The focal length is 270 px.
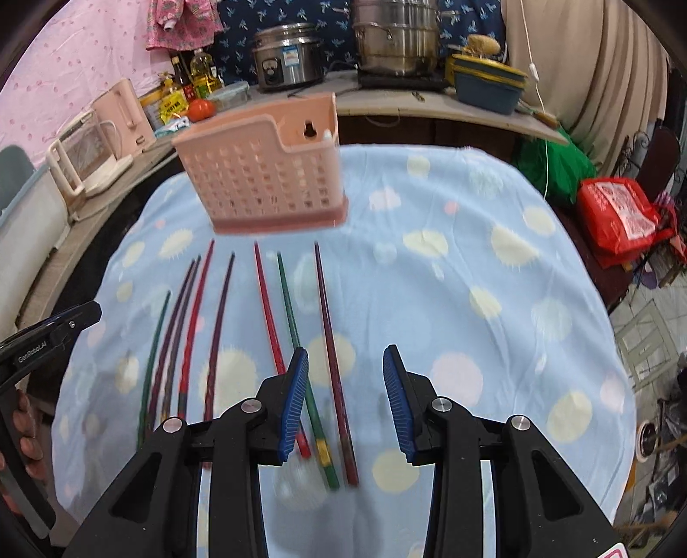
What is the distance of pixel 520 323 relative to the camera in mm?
201

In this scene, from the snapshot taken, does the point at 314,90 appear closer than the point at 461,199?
No

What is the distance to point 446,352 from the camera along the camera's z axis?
0.675ft

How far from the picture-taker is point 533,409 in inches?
6.23

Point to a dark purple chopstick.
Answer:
(324, 302)

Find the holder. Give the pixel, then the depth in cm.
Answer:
(266,181), 26.9 cm

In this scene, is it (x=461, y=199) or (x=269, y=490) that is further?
(x=461, y=199)

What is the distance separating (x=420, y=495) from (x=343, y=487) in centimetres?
5.7

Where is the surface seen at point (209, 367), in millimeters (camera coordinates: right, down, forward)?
(-126, 82, 220)

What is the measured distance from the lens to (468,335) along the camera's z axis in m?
0.21

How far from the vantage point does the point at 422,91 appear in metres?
0.65

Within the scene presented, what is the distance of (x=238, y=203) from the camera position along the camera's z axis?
0.29m

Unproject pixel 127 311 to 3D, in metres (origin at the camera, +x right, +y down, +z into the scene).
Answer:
(-0.288, 0.040, 0.270)

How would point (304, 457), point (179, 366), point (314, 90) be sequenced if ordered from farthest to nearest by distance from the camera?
1. point (314, 90)
2. point (179, 366)
3. point (304, 457)

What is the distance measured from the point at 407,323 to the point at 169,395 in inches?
9.40

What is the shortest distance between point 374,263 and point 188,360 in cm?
21.2

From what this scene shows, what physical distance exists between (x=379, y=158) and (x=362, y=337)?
10.70 inches

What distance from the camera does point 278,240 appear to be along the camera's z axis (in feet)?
1.02

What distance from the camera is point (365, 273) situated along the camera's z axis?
265 mm

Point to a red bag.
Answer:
[617,214]
